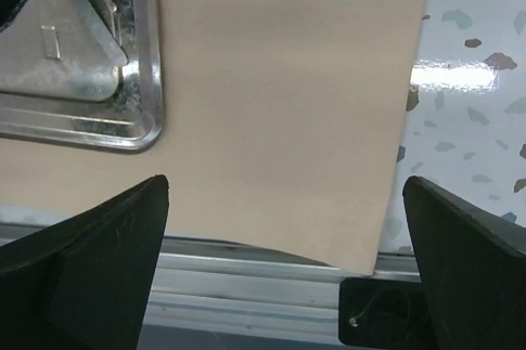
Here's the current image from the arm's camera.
The side of the gripper that the tray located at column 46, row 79 is on is the left.
